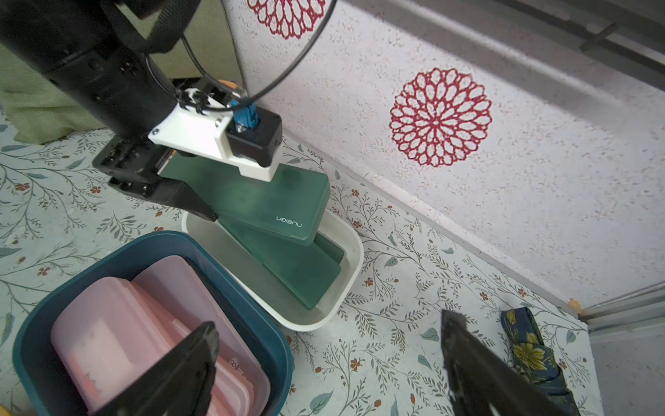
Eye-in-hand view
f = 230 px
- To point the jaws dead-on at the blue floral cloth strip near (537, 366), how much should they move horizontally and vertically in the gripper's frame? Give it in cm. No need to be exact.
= right by 29, then down by 25
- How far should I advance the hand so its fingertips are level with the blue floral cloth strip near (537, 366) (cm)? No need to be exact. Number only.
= 14
